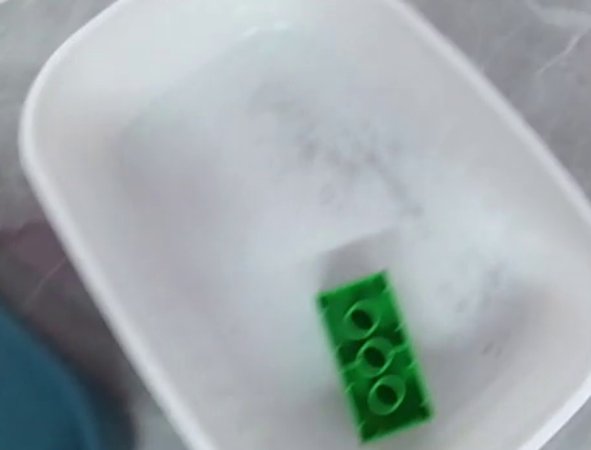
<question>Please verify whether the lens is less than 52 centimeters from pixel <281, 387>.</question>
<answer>Yes.</answer>
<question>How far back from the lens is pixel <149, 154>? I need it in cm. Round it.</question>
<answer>About 27 centimeters from the camera.</answer>
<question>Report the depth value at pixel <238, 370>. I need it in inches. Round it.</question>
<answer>Pixel <238, 370> sits about 9 inches away.</answer>
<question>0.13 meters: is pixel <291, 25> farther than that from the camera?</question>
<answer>Yes.</answer>
